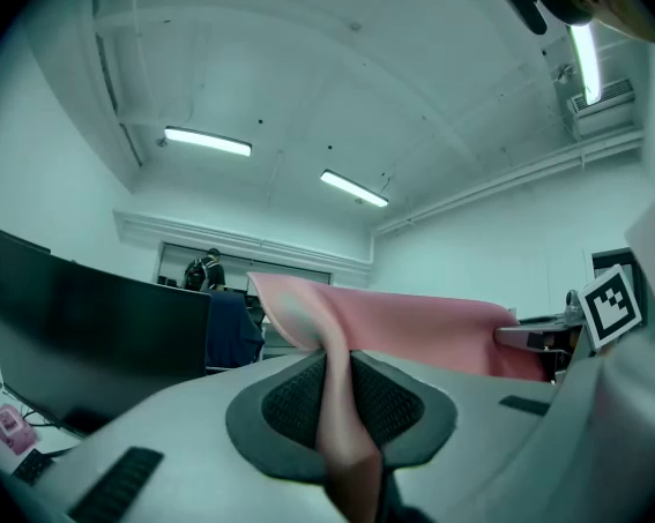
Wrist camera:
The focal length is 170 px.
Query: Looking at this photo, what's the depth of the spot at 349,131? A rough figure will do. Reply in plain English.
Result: Seen from the camera, the spot at 349,131 lies at a depth of 207 cm.
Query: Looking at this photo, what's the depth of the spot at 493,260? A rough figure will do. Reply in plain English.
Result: Seen from the camera, the spot at 493,260 lies at a depth of 182 cm.
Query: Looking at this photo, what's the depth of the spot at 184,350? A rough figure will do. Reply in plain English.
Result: Seen from the camera, the spot at 184,350 lies at a depth of 22 cm.
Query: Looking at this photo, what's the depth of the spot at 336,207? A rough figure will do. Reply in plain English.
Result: Seen from the camera, the spot at 336,207 lies at a depth of 388 cm.
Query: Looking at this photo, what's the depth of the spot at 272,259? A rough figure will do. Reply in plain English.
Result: Seen from the camera, the spot at 272,259 lies at a depth of 342 cm.
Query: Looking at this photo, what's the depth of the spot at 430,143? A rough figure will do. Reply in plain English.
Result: Seen from the camera, the spot at 430,143 lies at a depth of 198 cm.
